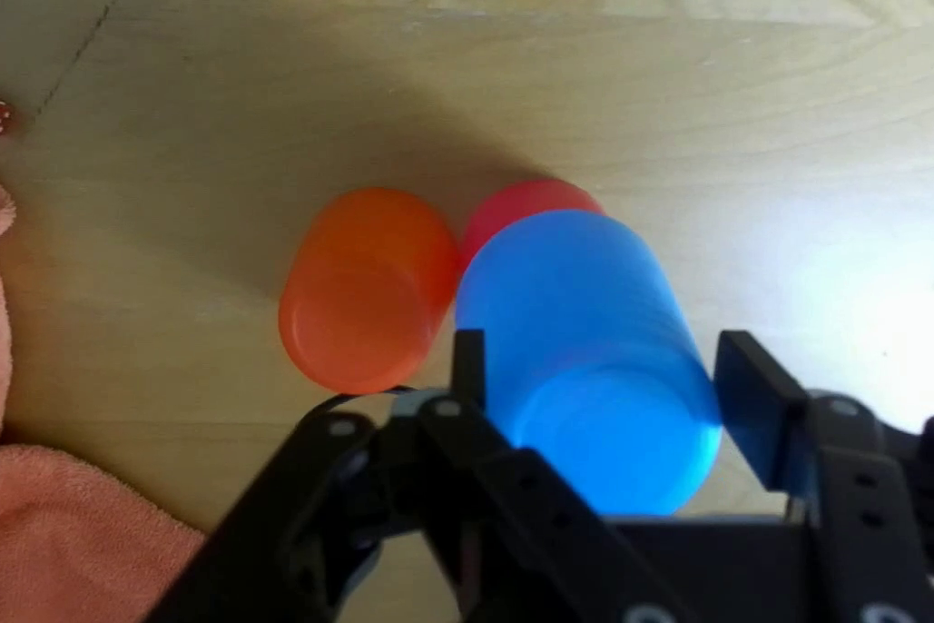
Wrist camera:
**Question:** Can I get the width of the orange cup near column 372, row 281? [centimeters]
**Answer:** Somewhere near 5.9 centimeters.

